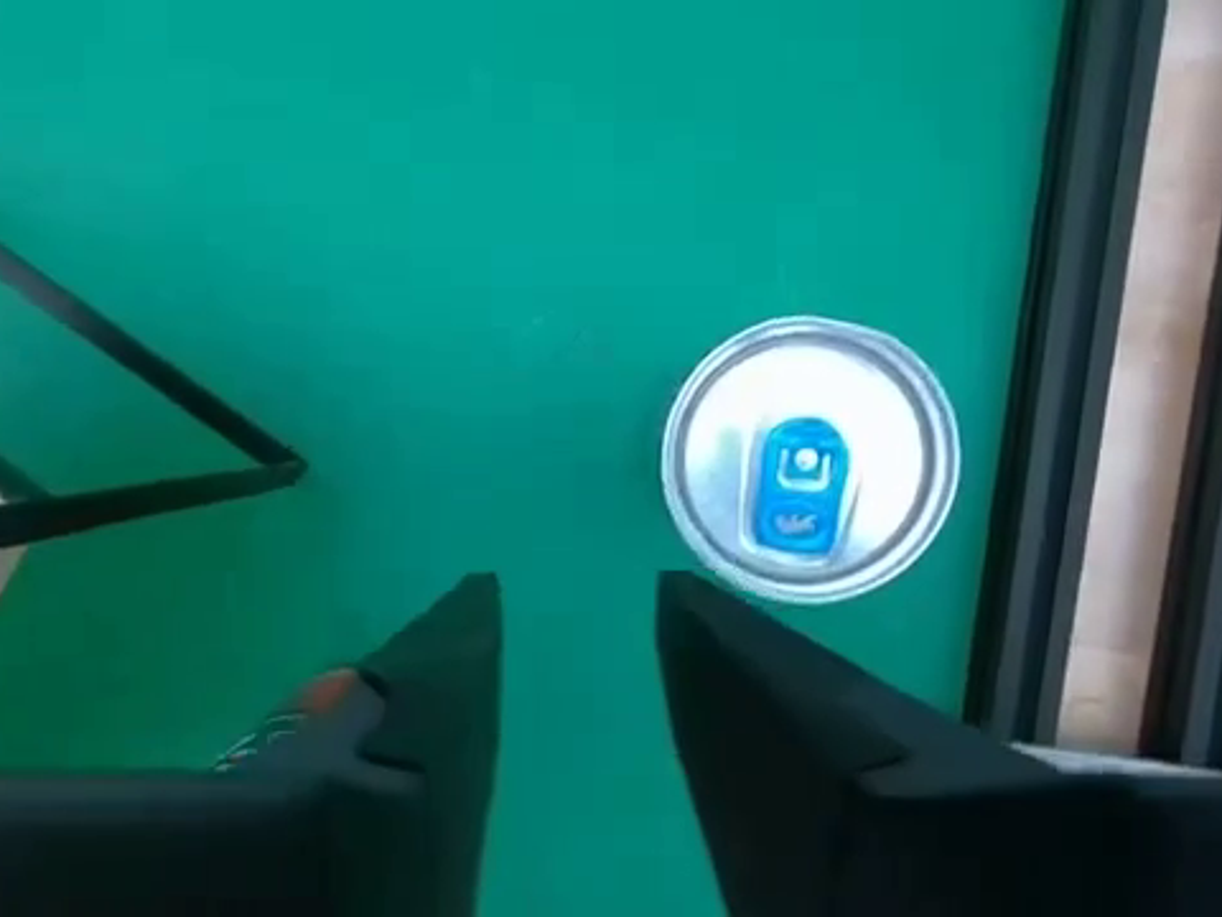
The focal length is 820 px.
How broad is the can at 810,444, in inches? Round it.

2 inches

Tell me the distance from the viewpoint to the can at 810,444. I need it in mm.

153 millimetres

